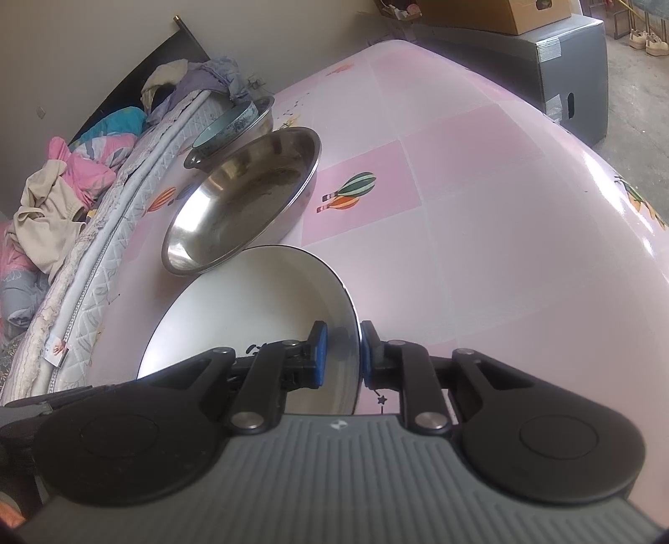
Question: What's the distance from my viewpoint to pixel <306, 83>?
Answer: 22.0 in

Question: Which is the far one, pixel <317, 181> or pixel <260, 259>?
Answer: pixel <317, 181>

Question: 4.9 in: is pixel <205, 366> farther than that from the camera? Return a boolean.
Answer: false

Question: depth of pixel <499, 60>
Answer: 24.0 in

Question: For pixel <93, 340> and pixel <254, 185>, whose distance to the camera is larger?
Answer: pixel <93, 340>

